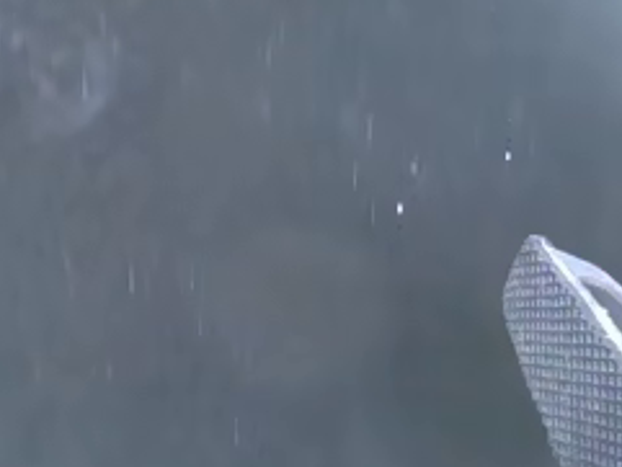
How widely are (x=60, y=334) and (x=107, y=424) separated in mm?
38

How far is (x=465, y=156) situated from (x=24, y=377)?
0.659 feet

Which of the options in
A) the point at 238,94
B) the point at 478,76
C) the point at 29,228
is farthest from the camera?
the point at 478,76

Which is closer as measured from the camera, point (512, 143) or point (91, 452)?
point (91, 452)

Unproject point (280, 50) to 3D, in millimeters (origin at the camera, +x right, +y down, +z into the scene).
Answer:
(-15, -78, 370)

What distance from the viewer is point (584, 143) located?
383 mm

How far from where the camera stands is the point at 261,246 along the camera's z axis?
1.089 feet

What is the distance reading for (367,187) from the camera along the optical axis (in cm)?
35.3

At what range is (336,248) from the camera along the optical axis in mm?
339

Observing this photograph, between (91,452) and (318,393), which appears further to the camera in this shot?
(318,393)

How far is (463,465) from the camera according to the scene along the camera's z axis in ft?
1.032

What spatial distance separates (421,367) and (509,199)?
83 mm

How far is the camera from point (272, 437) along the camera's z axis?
30.3 cm

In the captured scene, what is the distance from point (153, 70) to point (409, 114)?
0.108m

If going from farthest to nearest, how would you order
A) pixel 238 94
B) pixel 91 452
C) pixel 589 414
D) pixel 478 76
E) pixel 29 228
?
pixel 478 76
pixel 238 94
pixel 29 228
pixel 91 452
pixel 589 414

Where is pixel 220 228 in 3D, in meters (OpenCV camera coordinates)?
(-0.036, -0.002, 0.331)

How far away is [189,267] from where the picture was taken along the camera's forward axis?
322mm

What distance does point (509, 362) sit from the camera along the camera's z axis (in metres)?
0.335

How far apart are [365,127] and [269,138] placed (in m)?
0.041

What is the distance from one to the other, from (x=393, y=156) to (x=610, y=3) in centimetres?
13.3

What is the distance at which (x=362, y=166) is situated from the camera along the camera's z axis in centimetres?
35.6

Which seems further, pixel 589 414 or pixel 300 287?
pixel 300 287

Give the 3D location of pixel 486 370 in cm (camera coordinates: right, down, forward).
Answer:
(6.4, 5.2, 33.2)
